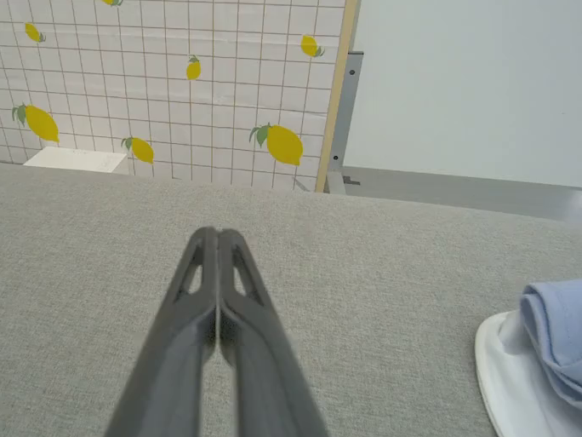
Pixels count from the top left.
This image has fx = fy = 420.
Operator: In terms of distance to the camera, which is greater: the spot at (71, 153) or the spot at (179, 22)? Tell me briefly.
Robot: Looks like the spot at (71, 153).
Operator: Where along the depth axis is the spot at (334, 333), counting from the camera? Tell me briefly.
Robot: 29.1 cm from the camera.
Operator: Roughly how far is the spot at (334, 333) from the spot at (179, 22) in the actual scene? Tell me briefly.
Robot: approx 73.5 cm
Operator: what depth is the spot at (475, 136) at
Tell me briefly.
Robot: I'd say 109.9 cm.
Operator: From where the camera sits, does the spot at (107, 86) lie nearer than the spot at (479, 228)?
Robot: no
